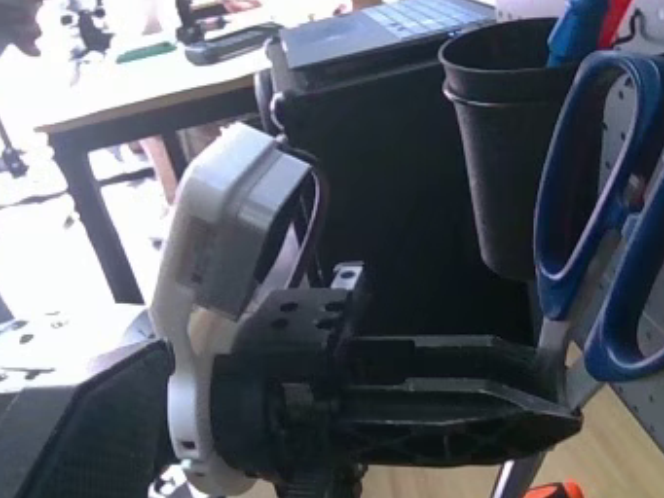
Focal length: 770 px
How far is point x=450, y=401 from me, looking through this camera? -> 0.220 m
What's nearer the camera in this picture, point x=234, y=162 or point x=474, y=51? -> Point x=234, y=162
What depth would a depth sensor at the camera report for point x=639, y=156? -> 0.206 m
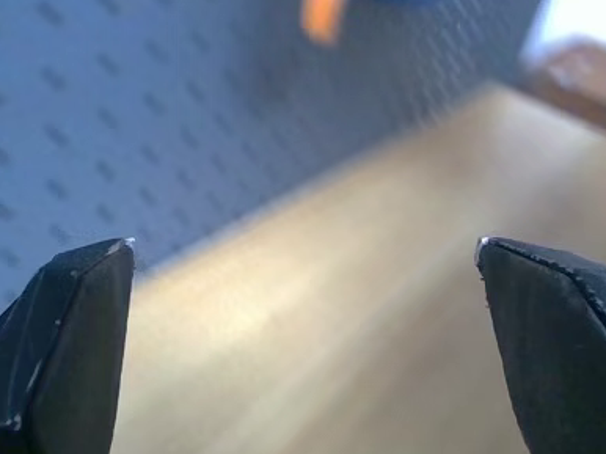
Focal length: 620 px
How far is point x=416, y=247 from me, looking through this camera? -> 0.392 m
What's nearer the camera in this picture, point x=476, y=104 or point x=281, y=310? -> Point x=281, y=310
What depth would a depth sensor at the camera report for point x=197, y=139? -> 0.300 m
